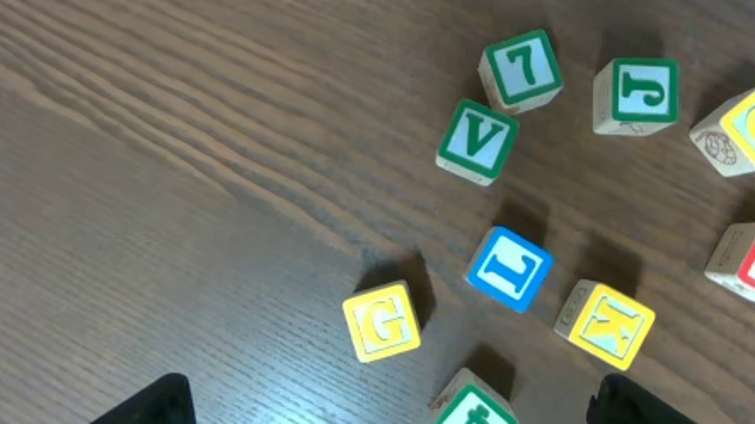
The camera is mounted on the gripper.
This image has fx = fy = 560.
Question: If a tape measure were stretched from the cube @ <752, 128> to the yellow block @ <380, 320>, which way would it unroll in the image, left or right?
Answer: left

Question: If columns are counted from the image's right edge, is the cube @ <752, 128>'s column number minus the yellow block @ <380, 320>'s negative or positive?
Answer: negative

